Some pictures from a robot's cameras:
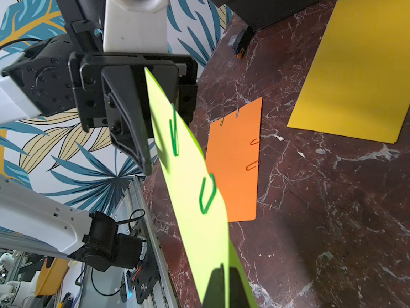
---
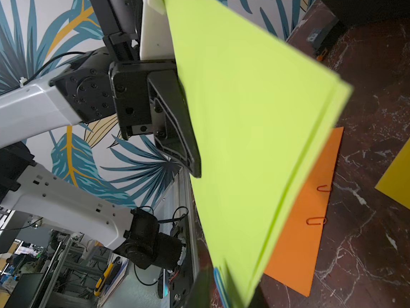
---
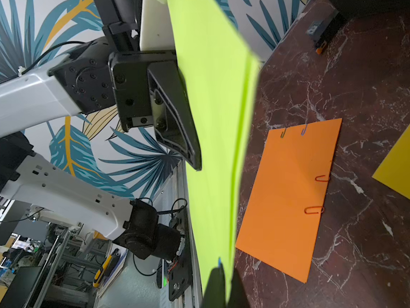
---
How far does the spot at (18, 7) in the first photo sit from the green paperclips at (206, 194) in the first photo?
It's about 73.9 cm.
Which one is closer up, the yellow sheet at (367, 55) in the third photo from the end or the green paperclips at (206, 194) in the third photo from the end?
Pretty sure it's the green paperclips.
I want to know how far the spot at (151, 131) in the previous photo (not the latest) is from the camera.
Maybe 22.4 cm.
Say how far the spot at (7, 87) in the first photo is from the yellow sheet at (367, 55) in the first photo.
It comes to 41.7 cm.
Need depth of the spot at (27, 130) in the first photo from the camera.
It's about 68.2 cm away.
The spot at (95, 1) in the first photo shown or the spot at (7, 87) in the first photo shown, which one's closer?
It's the spot at (95, 1) in the first photo shown.
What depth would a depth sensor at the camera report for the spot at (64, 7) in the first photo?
Its depth is about 22.8 cm.
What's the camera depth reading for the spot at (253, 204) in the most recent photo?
About 41.6 cm from the camera.
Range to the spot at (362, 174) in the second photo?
Maybe 27.6 cm.
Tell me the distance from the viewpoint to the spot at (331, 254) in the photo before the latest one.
27.2 cm or so.
